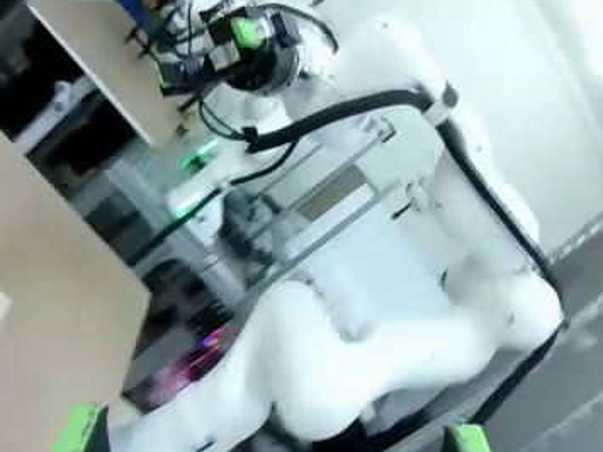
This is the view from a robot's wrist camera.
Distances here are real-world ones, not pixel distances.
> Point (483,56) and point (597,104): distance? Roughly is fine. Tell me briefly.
Just about 2 ft.
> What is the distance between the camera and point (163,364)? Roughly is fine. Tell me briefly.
Around 7 ft.
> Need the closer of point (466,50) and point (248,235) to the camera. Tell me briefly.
Point (248,235), it seems.
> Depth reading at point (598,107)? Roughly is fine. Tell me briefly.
It's about 11 ft away.
